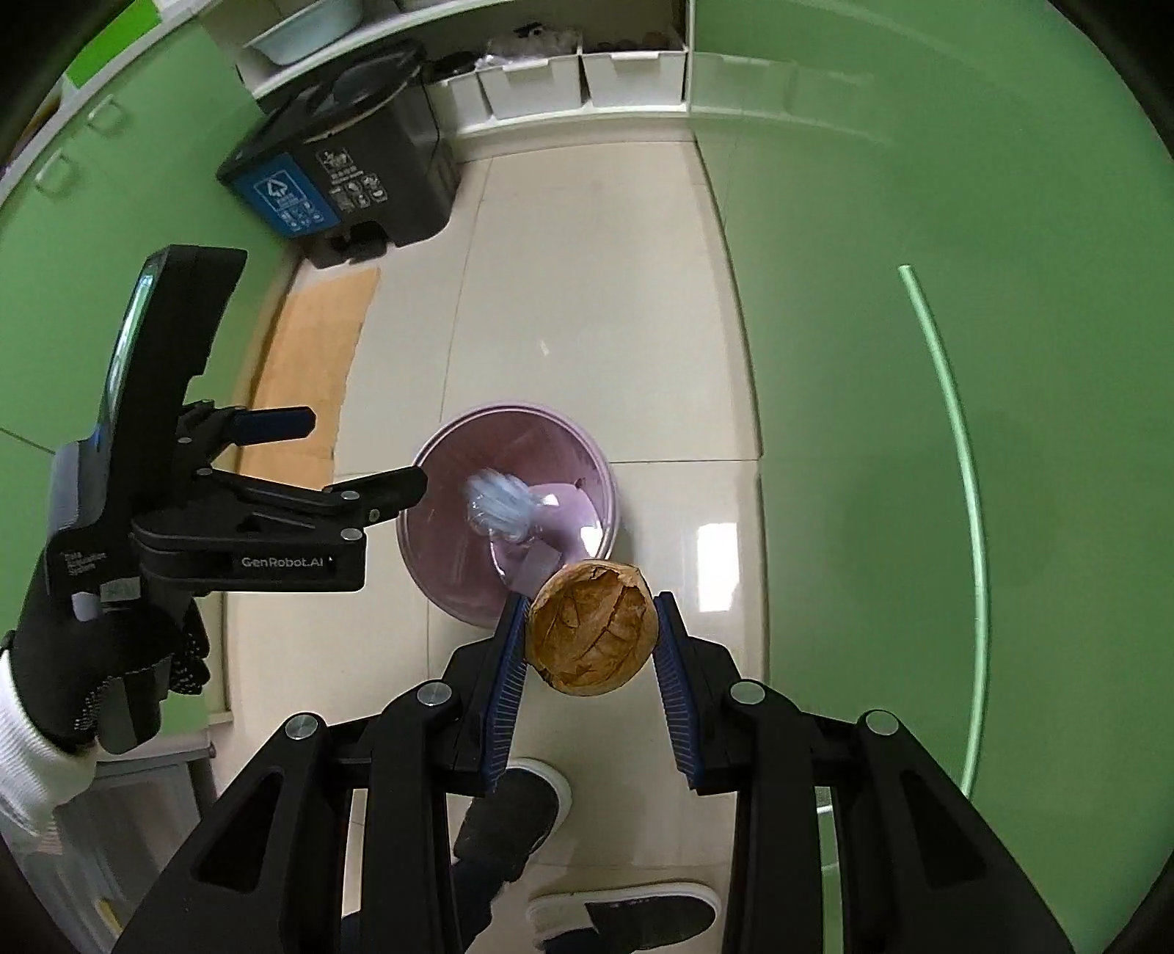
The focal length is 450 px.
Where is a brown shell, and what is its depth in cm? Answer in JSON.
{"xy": [593, 627], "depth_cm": 11.3}
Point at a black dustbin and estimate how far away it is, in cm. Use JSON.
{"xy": [352, 170], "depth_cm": 54.7}
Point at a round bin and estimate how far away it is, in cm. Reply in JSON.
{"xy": [527, 442], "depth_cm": 47.7}
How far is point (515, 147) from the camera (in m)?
0.794
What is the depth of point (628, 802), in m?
0.503
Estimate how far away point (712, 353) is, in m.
0.632
